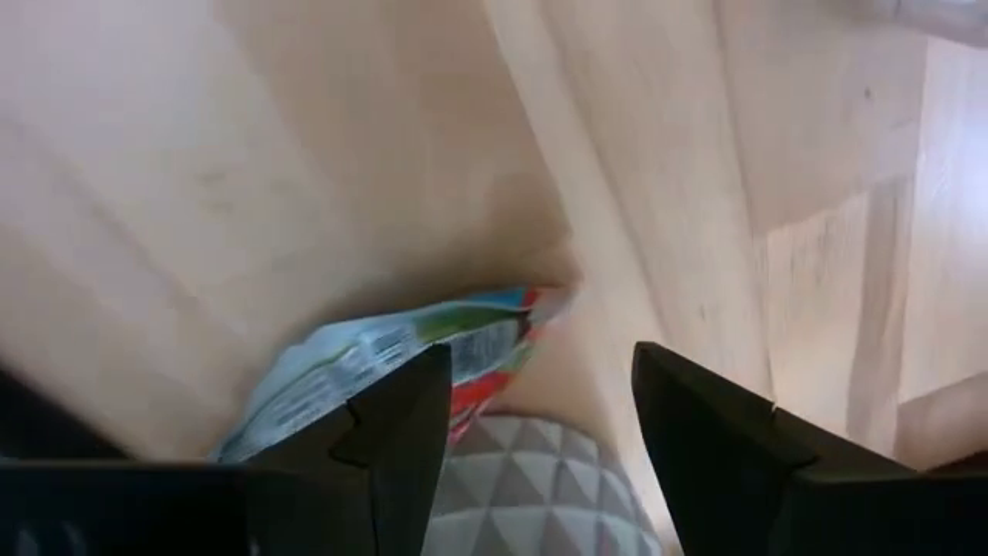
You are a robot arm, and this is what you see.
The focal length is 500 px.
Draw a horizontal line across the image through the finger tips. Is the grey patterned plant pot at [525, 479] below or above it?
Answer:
below
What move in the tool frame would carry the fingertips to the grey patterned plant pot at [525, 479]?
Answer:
left by 0.3 centimetres, down by 4.0 centimetres and forward by 1.1 centimetres
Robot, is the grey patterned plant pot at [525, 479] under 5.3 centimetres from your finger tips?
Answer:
yep
